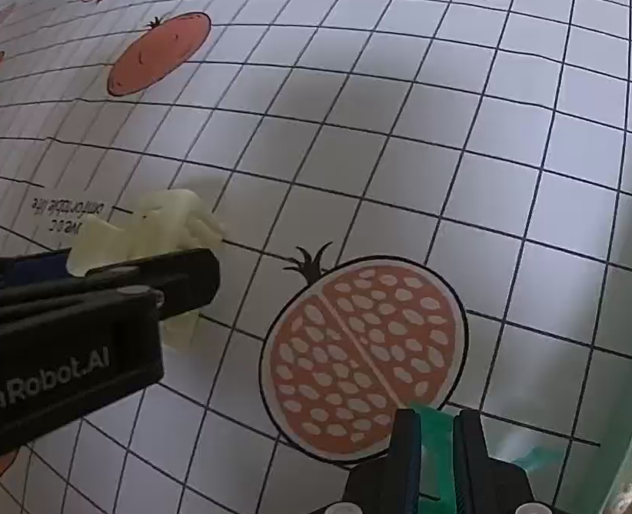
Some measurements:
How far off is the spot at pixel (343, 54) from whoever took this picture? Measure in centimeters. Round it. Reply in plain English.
The estimated depth of the spot at pixel (343, 54) from the camera is 20 centimeters.
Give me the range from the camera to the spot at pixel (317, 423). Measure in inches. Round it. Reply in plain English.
The camera is separated from the spot at pixel (317, 423) by 6 inches.
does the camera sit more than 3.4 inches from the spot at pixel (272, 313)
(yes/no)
Yes.
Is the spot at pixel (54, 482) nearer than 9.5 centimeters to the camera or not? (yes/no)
No.
